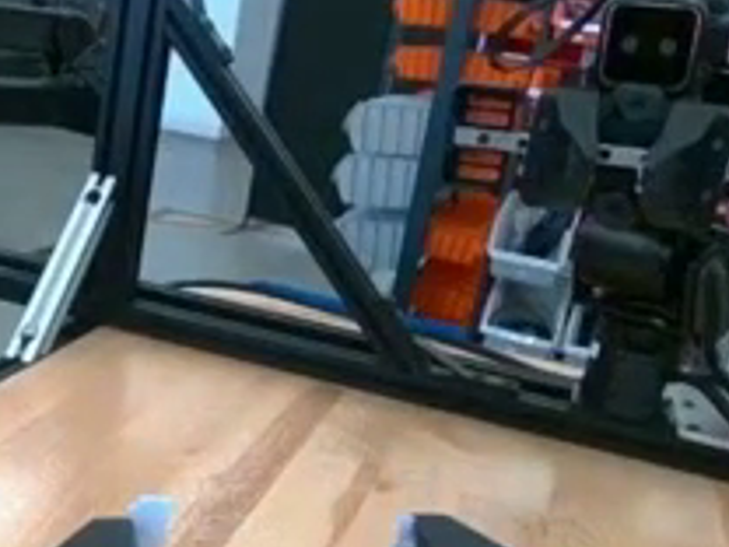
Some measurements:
(1) Need the camera-distance difference: the spot at <47, 71> minus the spot at <120, 15>.
Solution: 12.9 centimeters
(2) Do you think the spot at <338, 64> or the spot at <191, 47> is closer to the camera?
Solution: the spot at <191, 47>
(3) how far apart the spot at <338, 64> and the spot at <120, 15>
Solution: 398.7 centimeters
(4) Check if the spot at <436, 348> is closer to camera than the spot at <566, 92>. Write 1 for yes and 0 for no.
Solution: 0
